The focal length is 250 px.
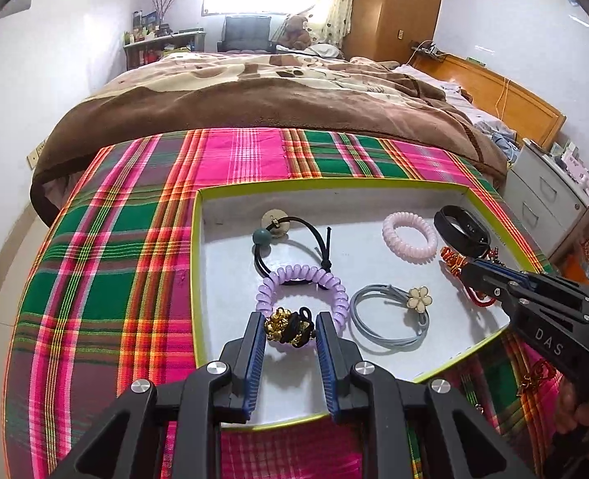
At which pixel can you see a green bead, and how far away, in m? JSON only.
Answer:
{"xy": [262, 237], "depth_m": 0.172}

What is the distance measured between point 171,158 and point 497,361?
368 mm

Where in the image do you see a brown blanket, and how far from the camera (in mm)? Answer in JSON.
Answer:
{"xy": [254, 97], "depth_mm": 604}

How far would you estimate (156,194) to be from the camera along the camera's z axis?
20.9cm

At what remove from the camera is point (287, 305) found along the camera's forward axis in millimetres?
148

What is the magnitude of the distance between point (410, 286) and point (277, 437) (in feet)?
0.439

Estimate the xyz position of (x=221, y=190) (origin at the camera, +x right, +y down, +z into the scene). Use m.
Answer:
(-0.052, -0.035, 0.173)

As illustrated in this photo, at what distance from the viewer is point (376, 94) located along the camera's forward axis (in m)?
0.851

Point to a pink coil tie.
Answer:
[410, 241]

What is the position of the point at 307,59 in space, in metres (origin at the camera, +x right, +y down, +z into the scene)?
(0.071, -0.979, 1.126)

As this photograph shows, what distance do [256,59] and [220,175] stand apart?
119.1cm

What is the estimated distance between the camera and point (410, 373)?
12.4 cm

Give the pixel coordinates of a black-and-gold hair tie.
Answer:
[289, 328]

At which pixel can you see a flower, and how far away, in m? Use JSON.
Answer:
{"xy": [390, 316], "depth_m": 0.150}

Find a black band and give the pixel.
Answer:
(460, 229)

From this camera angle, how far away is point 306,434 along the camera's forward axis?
0.099 m

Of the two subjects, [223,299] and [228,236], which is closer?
[223,299]

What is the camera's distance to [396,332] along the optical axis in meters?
0.143

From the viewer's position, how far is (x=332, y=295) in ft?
0.494

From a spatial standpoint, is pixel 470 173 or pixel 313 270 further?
pixel 470 173

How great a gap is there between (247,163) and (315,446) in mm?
252

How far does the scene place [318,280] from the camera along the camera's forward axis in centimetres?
15.5

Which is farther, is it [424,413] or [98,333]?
[98,333]
